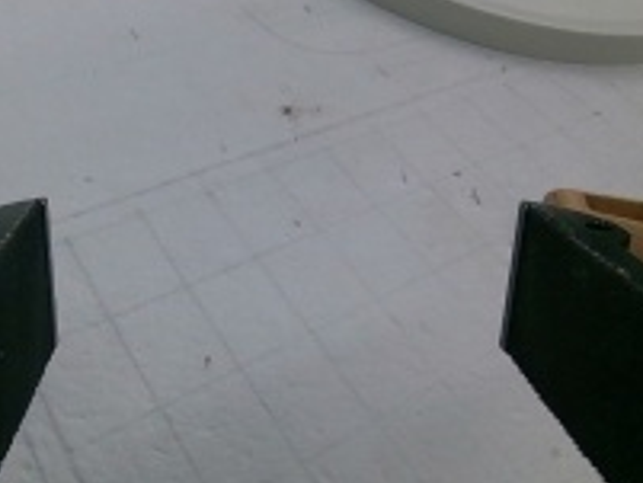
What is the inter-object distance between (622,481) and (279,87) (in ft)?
0.52

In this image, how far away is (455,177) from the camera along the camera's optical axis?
210mm

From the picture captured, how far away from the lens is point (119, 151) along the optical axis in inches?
7.24

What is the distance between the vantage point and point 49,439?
0.13 m

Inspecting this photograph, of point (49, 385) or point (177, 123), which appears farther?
point (177, 123)

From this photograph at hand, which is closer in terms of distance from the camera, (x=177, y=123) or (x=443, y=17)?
(x=177, y=123)

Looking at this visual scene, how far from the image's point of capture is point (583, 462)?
0.16 meters

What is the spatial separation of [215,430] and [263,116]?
0.329 ft

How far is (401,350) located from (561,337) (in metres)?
0.07

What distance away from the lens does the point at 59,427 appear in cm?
13.3

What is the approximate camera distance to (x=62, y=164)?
17.6 centimetres

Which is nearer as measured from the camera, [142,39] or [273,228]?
[273,228]

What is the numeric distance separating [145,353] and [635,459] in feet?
0.32

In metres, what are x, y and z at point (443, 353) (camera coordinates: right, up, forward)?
(0.027, -0.026, 0.169)

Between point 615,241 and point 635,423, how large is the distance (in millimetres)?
23

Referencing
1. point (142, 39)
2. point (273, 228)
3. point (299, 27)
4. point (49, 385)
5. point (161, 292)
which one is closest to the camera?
point (49, 385)

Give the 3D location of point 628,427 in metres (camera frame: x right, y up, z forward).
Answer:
(0.034, -0.021, 0.086)

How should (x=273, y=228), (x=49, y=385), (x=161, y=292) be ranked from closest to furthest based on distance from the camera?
(x=49, y=385)
(x=161, y=292)
(x=273, y=228)

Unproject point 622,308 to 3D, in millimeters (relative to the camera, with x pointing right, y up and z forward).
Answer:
(34, -8, 87)

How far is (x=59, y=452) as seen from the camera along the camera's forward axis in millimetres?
130

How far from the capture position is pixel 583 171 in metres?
0.23

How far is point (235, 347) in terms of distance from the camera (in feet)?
0.51

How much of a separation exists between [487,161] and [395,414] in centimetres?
9.4
